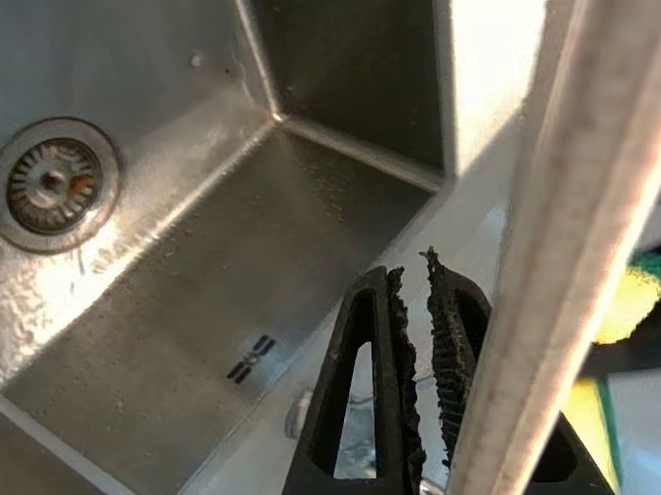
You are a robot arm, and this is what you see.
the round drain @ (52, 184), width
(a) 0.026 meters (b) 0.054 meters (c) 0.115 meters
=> c
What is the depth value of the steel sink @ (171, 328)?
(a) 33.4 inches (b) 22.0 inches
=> b
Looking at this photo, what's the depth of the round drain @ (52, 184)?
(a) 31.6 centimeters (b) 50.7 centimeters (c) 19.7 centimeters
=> b
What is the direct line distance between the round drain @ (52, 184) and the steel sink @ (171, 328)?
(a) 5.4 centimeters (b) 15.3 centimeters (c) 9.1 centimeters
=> b
